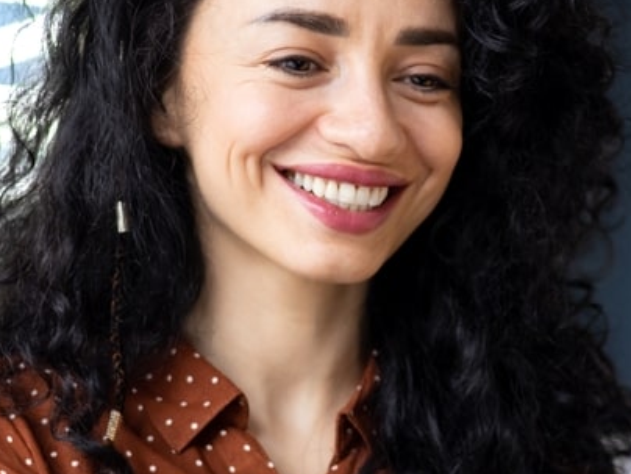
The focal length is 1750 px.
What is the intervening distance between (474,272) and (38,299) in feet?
1.45

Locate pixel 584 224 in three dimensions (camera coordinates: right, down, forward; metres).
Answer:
(0.30, -0.01, 1.92)

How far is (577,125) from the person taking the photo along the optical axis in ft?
6.05

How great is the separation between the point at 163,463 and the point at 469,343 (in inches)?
14.3

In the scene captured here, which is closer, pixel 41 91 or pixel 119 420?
pixel 119 420

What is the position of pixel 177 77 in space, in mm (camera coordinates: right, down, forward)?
(-132, -152, 1690)

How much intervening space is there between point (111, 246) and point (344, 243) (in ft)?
0.86

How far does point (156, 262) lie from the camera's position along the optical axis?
1646mm

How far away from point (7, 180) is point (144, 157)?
21 cm

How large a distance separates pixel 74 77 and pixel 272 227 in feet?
1.13

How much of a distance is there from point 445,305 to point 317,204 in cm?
26

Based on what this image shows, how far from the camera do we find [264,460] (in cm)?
156

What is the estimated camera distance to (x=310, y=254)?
155 centimetres

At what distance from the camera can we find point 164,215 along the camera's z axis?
1.68 meters

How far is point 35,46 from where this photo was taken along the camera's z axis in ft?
9.41

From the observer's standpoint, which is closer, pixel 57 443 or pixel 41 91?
pixel 57 443

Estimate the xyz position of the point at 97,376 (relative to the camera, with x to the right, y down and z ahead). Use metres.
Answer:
(-0.19, 0.12, 1.54)

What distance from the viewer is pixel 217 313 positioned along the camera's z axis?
5.44 feet

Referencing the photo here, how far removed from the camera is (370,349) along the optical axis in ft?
5.64

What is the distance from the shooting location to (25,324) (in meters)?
1.63
